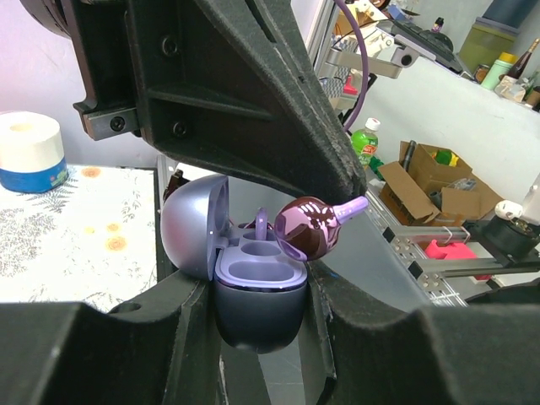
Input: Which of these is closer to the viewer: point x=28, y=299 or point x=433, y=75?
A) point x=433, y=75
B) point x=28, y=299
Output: B) point x=28, y=299
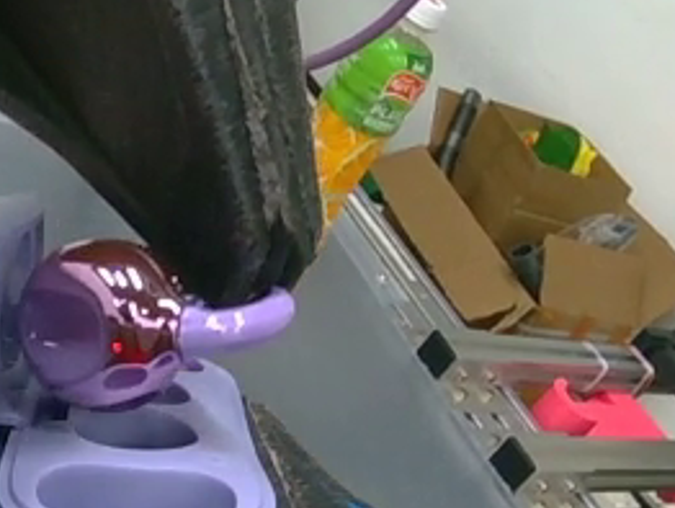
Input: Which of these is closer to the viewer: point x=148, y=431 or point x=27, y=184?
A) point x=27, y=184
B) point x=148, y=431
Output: B) point x=148, y=431
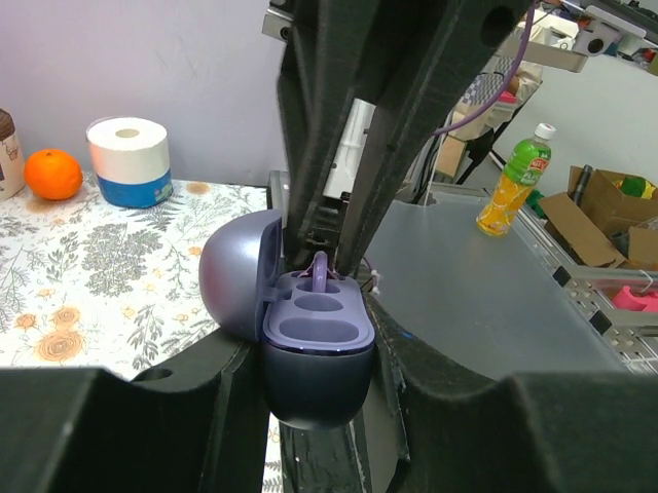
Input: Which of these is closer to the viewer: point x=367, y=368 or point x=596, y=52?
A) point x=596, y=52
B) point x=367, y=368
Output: B) point x=367, y=368
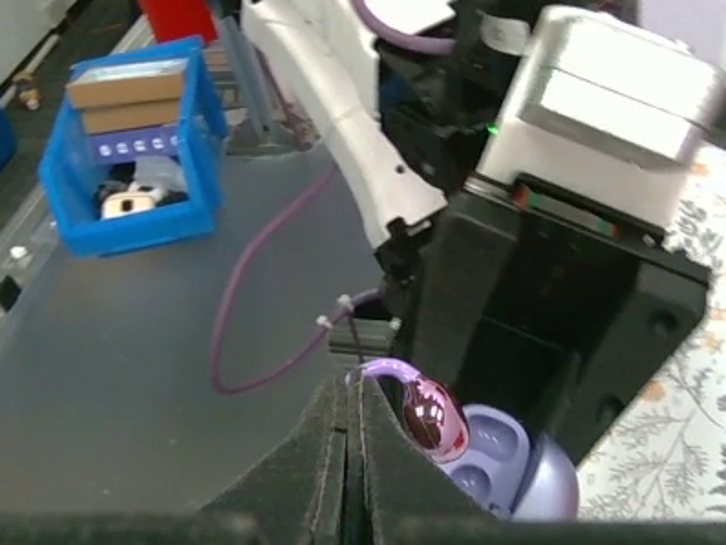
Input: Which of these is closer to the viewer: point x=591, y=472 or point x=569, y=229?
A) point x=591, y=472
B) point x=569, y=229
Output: B) point x=569, y=229
